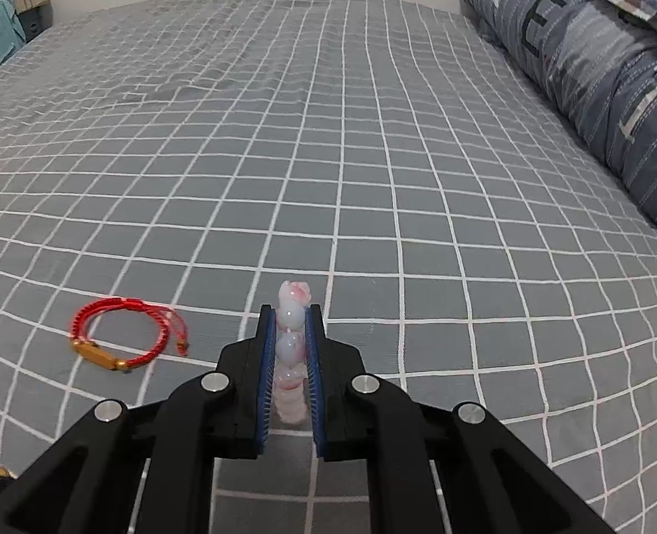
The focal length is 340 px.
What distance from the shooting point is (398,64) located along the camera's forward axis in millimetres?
557

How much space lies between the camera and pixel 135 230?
0.247 metres

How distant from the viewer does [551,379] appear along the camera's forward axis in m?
0.191

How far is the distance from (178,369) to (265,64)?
1.735 feet

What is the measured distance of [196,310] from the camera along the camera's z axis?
8.18 inches

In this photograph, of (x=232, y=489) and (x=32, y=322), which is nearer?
(x=232, y=489)

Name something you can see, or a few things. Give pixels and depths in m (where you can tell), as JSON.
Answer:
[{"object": "folded blue-grey quilt", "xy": [619, 92]}, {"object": "bedspread", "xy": [341, 120], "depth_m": 0.402}, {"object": "red cord bracelet", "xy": [123, 335]}, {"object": "pink-and-white beads", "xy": [290, 349], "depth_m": 0.120}]

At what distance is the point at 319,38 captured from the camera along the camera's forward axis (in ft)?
1.976

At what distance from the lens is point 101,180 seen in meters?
0.287

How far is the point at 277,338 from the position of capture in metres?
0.122

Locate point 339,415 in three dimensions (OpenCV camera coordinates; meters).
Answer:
(0.003, 0.035, 0.077)

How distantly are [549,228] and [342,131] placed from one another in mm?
255

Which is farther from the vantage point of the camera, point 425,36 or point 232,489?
point 425,36

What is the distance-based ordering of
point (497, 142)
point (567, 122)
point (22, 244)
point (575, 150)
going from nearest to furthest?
point (22, 244) → point (497, 142) → point (575, 150) → point (567, 122)

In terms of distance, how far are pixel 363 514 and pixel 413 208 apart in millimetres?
239

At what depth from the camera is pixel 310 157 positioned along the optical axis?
0.337 meters

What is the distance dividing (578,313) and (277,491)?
250 mm

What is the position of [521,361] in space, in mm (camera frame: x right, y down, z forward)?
(131, 66, 201)
